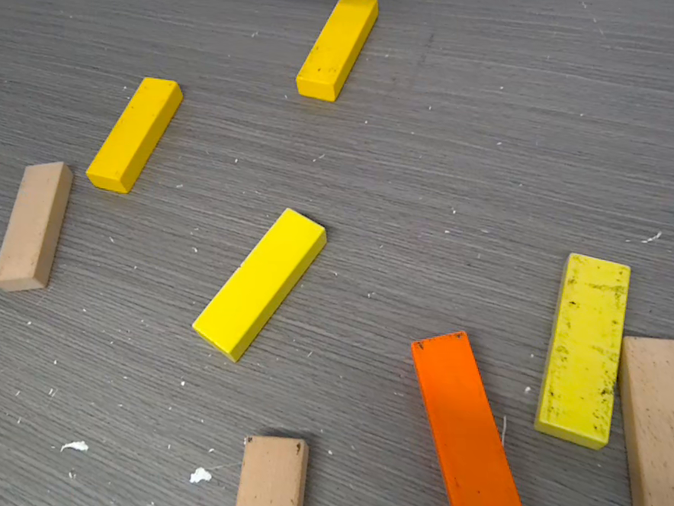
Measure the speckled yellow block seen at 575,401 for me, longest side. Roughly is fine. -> I'd say 9 centimetres.
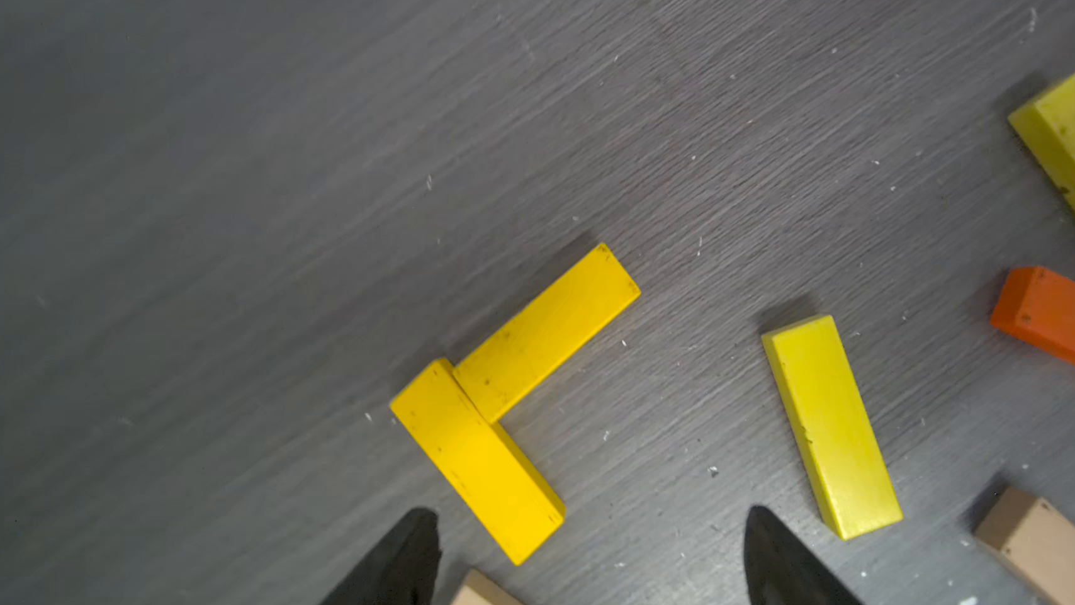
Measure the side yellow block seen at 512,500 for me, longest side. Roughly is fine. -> I'd say 9 centimetres.
